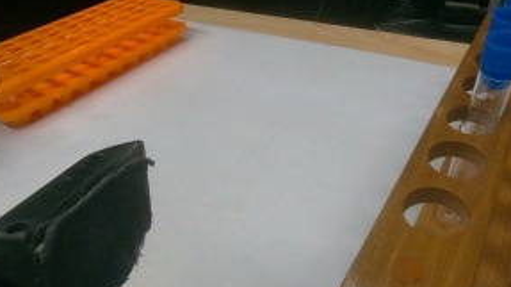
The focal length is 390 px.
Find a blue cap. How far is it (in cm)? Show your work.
Pixel: (508, 43)
Edges: (506, 31), (506, 79)
Size in the image = 79 - 31 = 48 px
Physical size: about 1.9 cm
Distance from the camera = focal length * physical size / size in the image = 390 * 1.9 / 48 = 15.4 cm
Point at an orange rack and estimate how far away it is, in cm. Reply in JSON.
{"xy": [63, 59], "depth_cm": 39.4}
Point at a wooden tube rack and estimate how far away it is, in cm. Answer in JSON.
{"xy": [449, 286], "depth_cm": 11.3}
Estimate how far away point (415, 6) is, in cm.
187.3
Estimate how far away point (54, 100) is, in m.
0.400
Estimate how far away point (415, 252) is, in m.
0.123
